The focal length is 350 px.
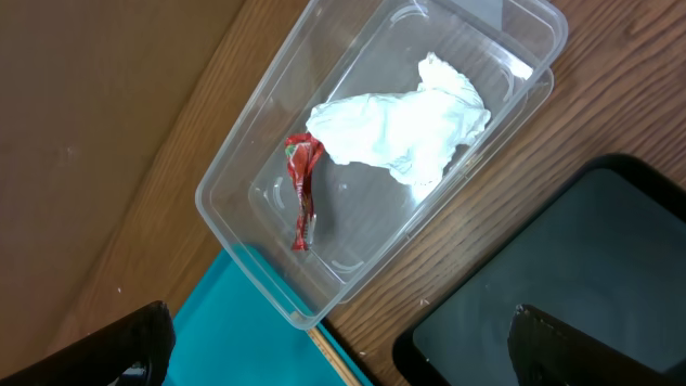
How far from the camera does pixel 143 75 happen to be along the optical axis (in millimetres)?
442

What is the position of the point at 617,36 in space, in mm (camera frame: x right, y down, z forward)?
(228, -130, 292)

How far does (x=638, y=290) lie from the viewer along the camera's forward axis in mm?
290

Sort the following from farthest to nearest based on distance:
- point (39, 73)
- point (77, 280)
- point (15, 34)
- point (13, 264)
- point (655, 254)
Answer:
point (77, 280) → point (13, 264) → point (39, 73) → point (15, 34) → point (655, 254)

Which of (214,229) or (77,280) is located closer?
(214,229)

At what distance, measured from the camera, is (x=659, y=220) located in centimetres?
28.3

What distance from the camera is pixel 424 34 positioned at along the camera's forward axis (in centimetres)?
35.8

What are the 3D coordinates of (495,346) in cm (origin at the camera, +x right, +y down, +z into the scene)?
(14.8, 14.8, 33.9)

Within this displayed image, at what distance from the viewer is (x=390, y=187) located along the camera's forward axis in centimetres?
38.1

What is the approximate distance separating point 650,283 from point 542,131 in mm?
151

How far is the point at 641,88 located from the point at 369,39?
0.816 feet

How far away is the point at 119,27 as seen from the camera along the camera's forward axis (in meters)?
0.38

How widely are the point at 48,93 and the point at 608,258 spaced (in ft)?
1.90

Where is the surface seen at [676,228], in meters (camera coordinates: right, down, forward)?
(0.264, 0.028, 0.279)

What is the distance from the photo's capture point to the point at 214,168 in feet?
1.15

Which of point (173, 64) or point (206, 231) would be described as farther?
point (206, 231)

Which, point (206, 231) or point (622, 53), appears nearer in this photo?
point (622, 53)

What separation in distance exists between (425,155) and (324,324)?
238 millimetres

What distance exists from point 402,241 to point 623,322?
200 mm

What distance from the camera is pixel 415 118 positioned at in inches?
12.73

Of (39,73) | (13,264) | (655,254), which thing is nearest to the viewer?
(655,254)

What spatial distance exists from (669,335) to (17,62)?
0.63 meters

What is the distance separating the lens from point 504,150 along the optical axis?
1.091 feet
